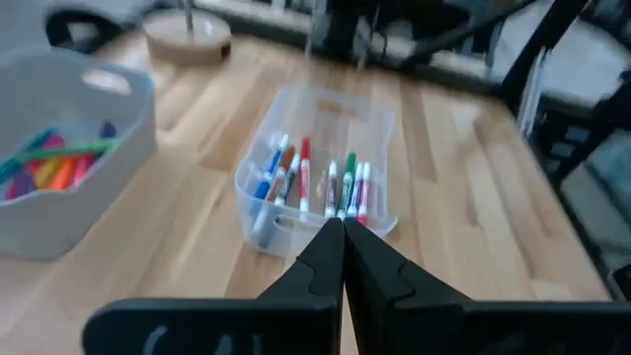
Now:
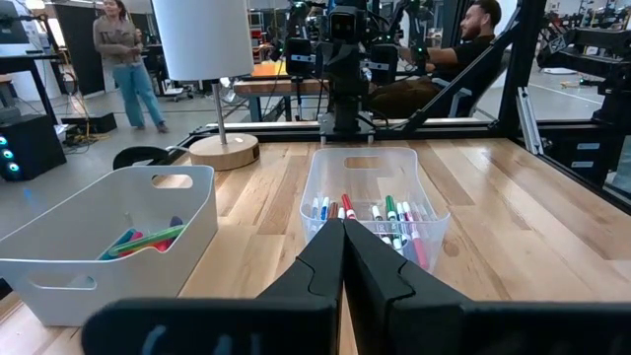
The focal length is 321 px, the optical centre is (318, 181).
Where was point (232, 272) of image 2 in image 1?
[158, 211]
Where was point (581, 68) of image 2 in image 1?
[617, 42]
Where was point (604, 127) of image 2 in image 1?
[603, 117]
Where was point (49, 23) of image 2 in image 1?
out of view
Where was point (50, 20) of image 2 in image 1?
out of view
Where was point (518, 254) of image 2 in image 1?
[454, 253]
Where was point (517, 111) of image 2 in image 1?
[527, 75]
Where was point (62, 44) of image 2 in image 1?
out of view
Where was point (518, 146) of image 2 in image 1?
[510, 116]
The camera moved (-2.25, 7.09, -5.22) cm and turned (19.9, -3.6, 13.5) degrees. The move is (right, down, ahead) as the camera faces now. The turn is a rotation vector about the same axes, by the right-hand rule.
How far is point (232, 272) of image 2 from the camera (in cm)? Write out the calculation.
Match in image 1: (158, 211)
Lens distortion: small
Corrected for the turn = (158, 211) rotated by (-19.9, 3.6, -13.5) degrees = (191, 368)
Shift in y = 368 − 272 = 96 px
Pixels from centre = 368 − 181 = 187 px
Depth = (focal length × move down − pixels from centre × move ahead) ÷ shift = (321 × 7.09 − 187 × (-5.22)) ÷ 96 = (2275.89 − (-976.14)) ÷ 96 = 3252.03 ÷ 96 = 33.9 cm
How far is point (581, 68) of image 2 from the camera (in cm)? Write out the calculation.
Match in image 1: (617, 42)
Lens distortion: small
Corrected for the turn = (617, 42) rotated by (-19.9, 3.6, -13.5) degrees = (592, 94)
Shift in y = 94 − 68 = 26 px
Pixels from centre = 94 − 181 = -87 px
Depth = (focal length × move down − pixels from centre × move ahead) ÷ shift = (321 × 7.09 − (-87) × (-5.22)) ÷ 26 = (2275.89 − 454.14) ÷ 26 = 1821.75 ÷ 26 = 70.1 cm
